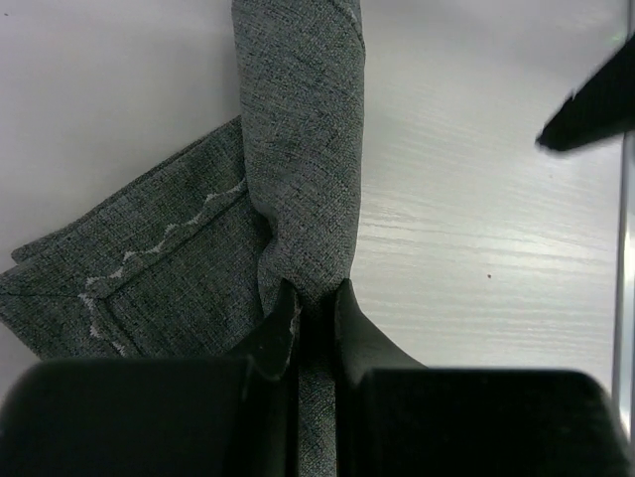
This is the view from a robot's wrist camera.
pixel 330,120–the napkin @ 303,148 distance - 1.4 cm.
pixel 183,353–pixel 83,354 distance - 3.4 cm.
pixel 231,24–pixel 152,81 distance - 4.3 cm.
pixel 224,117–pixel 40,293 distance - 9.6 cm.
